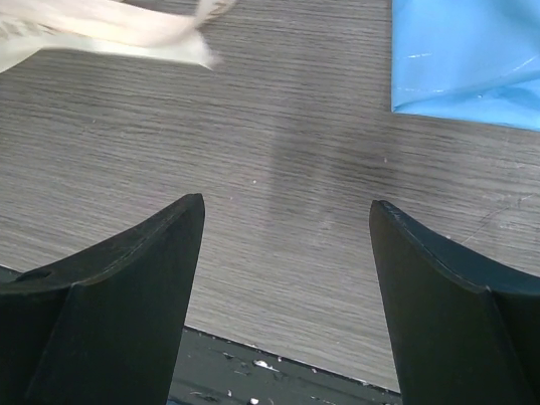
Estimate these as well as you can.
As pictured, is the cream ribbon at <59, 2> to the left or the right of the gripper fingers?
left

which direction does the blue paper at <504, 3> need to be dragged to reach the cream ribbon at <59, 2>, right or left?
left

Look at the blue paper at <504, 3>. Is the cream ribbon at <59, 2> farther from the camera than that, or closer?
farther

